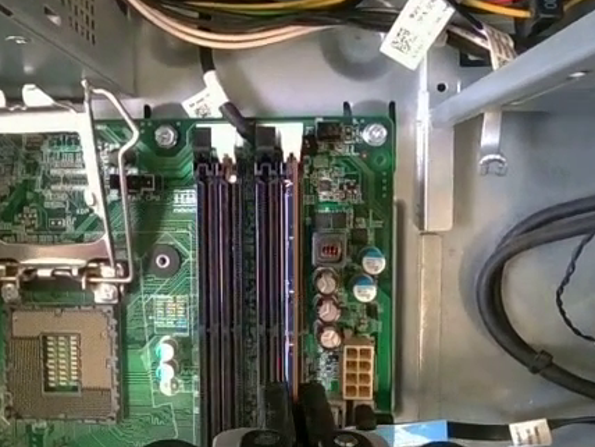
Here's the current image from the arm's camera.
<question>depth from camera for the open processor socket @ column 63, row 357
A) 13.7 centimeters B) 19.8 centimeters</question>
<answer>B) 19.8 centimeters</answer>
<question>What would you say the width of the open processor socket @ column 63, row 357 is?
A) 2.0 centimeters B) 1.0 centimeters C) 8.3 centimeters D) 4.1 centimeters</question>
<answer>D) 4.1 centimeters</answer>
